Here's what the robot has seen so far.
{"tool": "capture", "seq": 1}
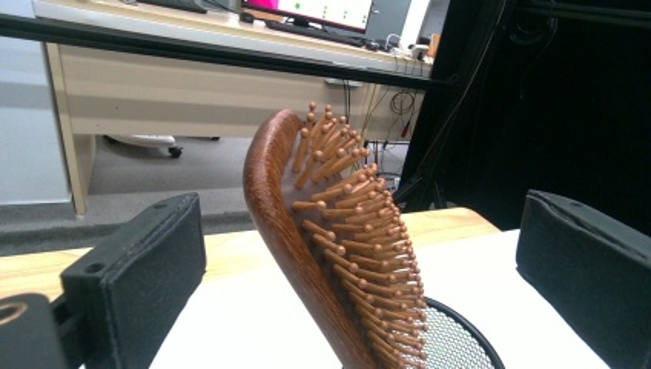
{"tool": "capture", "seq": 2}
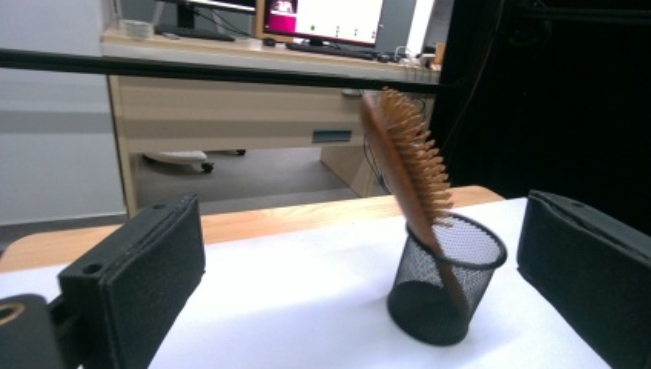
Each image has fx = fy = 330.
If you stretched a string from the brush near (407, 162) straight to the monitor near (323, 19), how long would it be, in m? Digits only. 1.631
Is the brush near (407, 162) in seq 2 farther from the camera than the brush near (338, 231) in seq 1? Yes.
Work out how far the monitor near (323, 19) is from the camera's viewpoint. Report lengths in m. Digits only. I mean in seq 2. 1.654
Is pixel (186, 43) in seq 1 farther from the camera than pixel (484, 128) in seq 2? No.
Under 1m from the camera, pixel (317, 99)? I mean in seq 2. No.
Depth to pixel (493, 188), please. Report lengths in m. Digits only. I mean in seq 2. 1.605
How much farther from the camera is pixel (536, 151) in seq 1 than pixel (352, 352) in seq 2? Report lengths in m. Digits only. 0.988
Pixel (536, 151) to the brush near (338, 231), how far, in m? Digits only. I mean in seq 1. 1.426
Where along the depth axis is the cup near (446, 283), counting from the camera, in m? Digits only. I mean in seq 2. 0.278
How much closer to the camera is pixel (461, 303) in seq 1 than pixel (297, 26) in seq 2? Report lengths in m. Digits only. 1.266
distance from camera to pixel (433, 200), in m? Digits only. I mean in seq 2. 0.249
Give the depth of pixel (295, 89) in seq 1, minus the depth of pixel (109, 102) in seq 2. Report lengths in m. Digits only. 0.212
